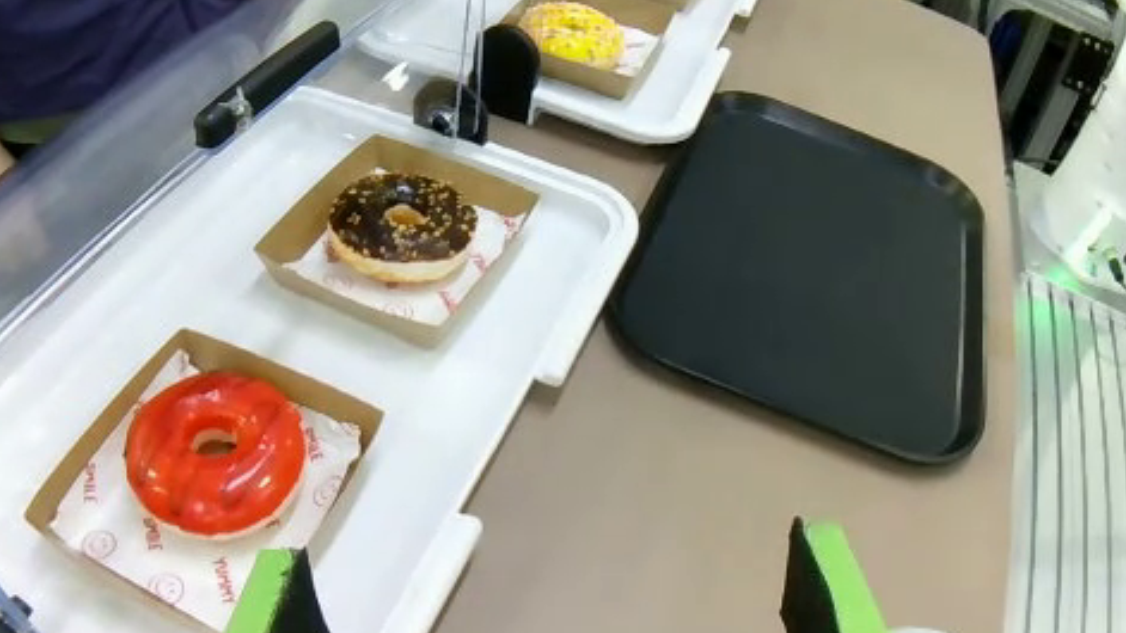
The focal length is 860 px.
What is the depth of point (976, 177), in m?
0.72
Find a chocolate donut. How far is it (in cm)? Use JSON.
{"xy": [402, 228], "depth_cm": 53.3}
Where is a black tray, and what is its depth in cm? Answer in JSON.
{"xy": [806, 268], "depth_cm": 59.9}
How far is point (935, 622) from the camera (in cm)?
41.9
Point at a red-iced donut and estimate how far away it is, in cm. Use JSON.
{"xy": [202, 486], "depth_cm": 39.1}
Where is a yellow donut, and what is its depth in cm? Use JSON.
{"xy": [572, 32], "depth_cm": 73.8}
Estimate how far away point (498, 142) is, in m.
0.66
